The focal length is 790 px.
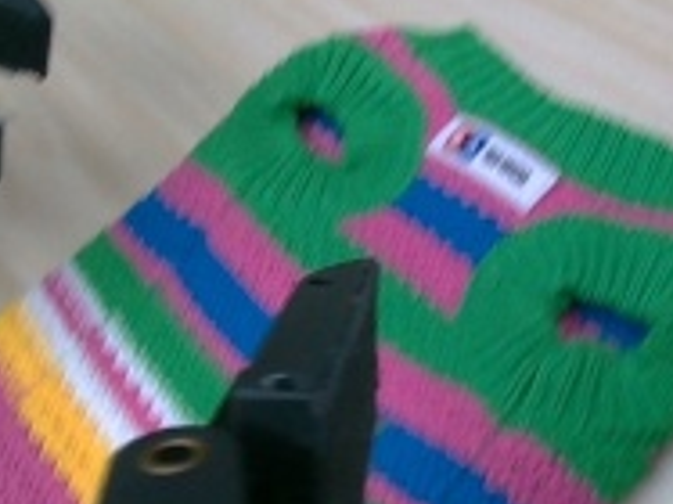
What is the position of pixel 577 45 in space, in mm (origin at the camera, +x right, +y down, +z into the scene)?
(75, -64, 235)

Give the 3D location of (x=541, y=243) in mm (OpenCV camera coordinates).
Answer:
(52, -2, 193)

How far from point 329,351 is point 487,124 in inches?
6.08

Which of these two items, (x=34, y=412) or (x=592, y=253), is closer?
(x=592, y=253)

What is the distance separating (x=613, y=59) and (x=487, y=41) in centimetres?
4.0

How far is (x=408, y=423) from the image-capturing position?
17.8cm

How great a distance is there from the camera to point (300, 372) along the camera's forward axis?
75mm

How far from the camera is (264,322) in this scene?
20.9 cm

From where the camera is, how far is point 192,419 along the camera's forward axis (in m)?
0.202

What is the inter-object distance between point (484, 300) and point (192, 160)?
10.4cm

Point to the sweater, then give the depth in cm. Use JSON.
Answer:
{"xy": [415, 279], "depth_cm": 20.2}

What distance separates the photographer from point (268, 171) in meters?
0.232

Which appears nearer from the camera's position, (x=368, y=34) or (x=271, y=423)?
(x=271, y=423)

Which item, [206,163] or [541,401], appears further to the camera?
[206,163]

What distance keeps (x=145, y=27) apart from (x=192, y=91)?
0.145ft

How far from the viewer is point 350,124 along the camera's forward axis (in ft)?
0.775

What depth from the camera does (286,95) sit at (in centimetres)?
24.3

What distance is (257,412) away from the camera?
0.236ft
